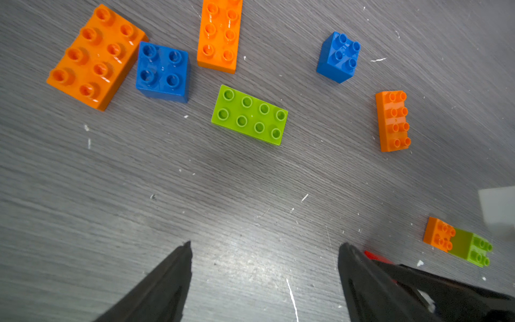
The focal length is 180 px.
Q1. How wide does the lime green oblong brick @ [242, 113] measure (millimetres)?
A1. Best guess: 31 millimetres.

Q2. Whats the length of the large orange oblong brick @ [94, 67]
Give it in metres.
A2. Approximately 0.062 metres.

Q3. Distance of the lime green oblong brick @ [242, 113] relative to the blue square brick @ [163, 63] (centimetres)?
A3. roughly 6.6 centimetres

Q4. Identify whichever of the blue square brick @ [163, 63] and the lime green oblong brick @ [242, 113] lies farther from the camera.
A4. The lime green oblong brick, I'd say.

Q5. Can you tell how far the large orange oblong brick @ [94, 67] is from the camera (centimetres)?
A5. The large orange oblong brick @ [94, 67] sits about 12.0 centimetres away.

